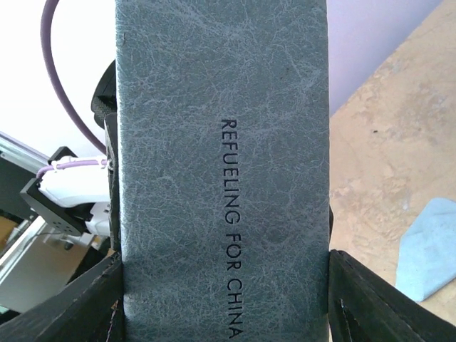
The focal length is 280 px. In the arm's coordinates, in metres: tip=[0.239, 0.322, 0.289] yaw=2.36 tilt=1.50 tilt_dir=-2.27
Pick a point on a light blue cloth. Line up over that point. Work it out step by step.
Light blue cloth: at (426, 265)
Spot straight below the gripper: below the image
Gap right in the image ≈ -0.002 m
Gap up in the image ≈ 0.145 m
Image right, in the arm's axes = (cos(yaw), sin(yaw)) = (cos(2.36), sin(2.36)) = (-0.710, 0.704)
Image up, in the arm's axes = (-sin(yaw), cos(yaw)) = (-0.704, -0.710)
Move = gap right × image right + gap up × image up = -0.002 × (-0.710, 0.704) + 0.145 × (-0.704, -0.710) = (-0.101, -0.104) m
New position = tip + move = (0.239, 0.322) + (-0.101, -0.104) = (0.138, 0.218) m
Length of the move = √((-0.101)² + (-0.104)²) = 0.145 m
Lined up before the move (within 0.02 m)? 0.145 ≥ 0.02, so no
